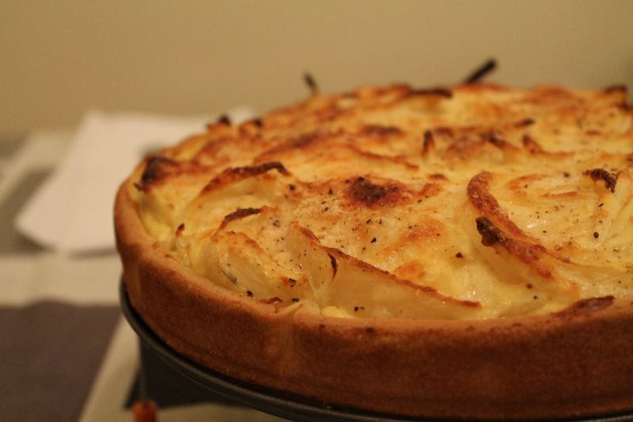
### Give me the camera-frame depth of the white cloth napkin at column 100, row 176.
76.2cm

